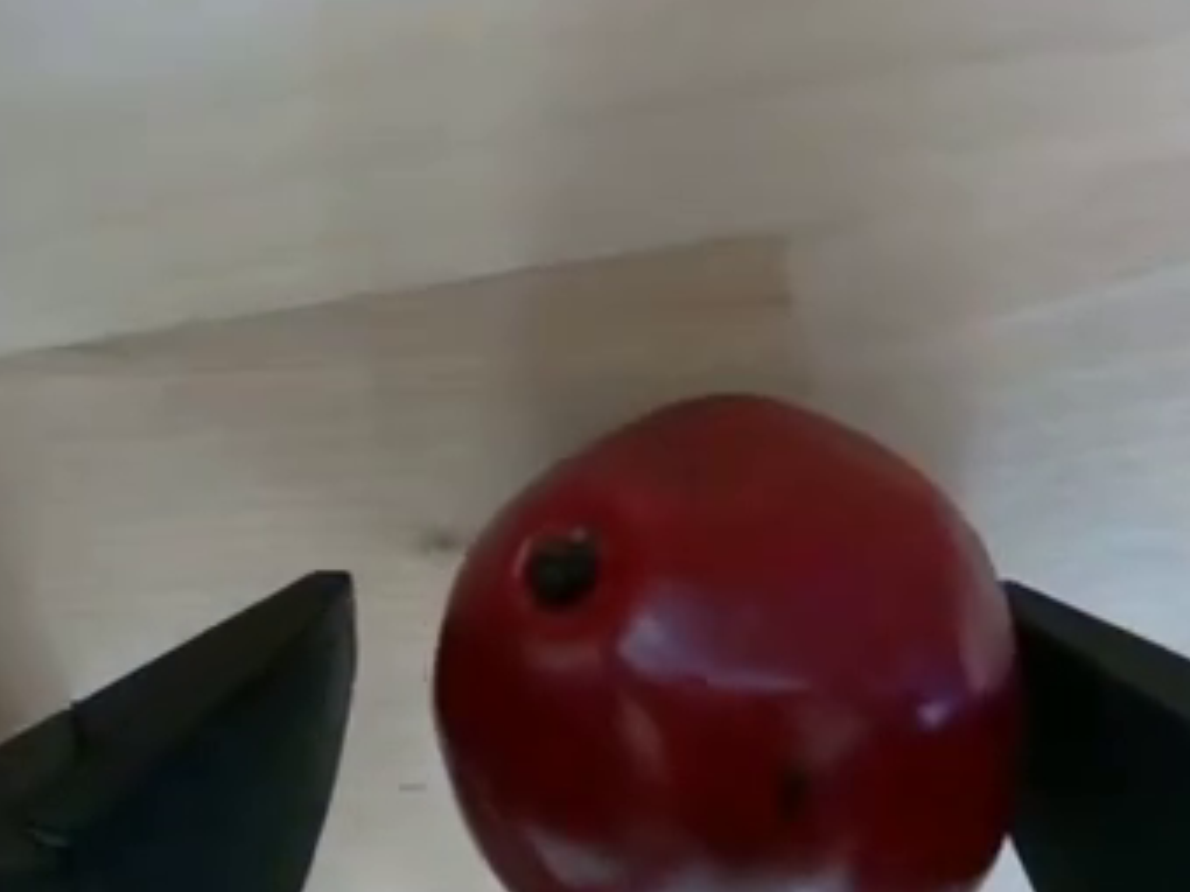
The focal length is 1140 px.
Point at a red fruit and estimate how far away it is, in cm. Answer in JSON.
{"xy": [729, 694], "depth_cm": 8.0}
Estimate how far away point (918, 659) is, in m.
0.082
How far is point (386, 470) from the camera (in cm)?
12.1
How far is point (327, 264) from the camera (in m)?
0.110
